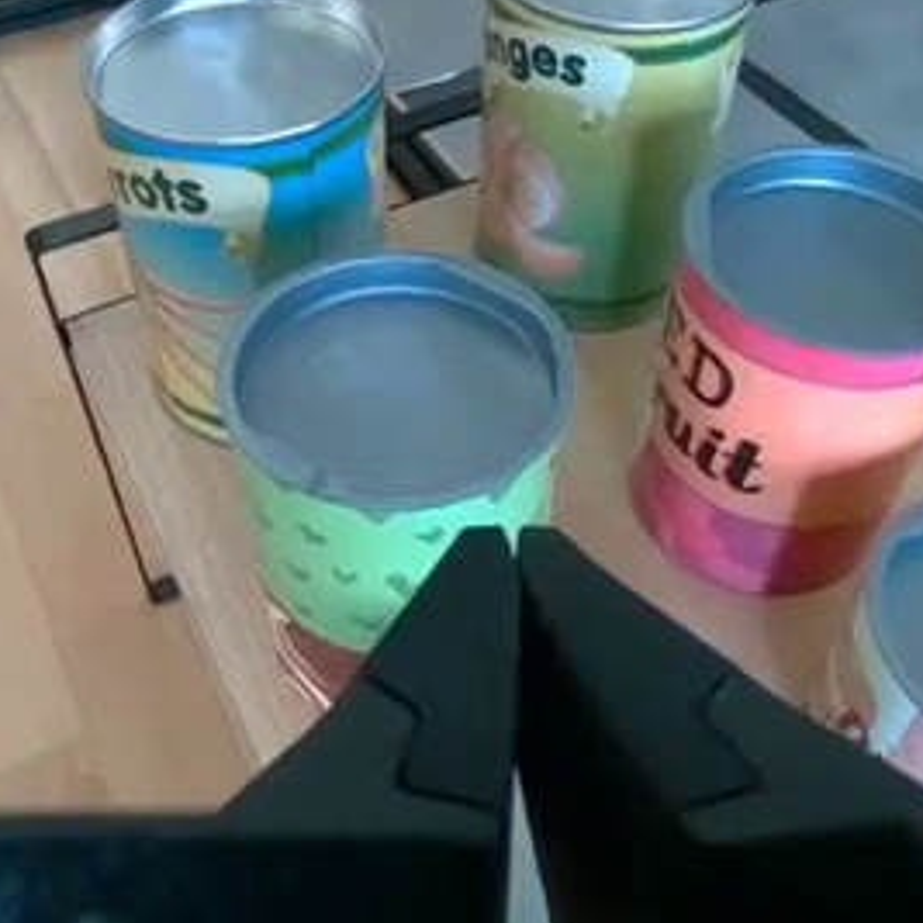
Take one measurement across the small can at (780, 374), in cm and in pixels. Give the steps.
Real size ≈ 10.2 cm
Edges: (681, 561), (894, 162)
Size in the image = √((894 - 681)² + (561 - 162)²) = 452 px
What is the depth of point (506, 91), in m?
0.285
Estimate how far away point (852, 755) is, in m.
0.066
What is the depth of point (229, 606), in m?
0.267
